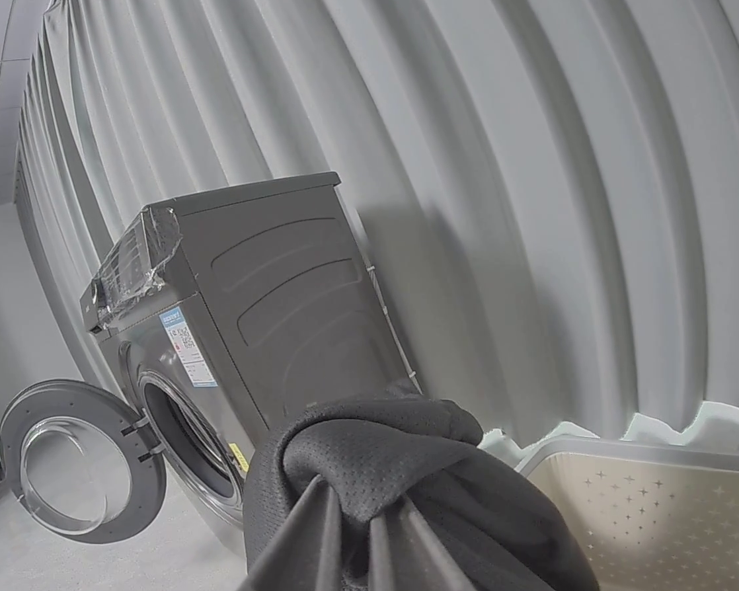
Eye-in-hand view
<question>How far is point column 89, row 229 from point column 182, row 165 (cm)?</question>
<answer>76.4 centimetres</answer>
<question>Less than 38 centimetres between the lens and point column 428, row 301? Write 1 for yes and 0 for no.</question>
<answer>0</answer>
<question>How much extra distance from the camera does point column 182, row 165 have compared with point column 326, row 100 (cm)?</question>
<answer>38.1 centimetres</answer>
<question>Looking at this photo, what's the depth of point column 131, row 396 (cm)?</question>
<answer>69.6 centimetres</answer>
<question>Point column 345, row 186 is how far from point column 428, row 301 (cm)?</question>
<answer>35.7 centimetres</answer>
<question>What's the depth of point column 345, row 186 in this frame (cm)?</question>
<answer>80.8 centimetres</answer>
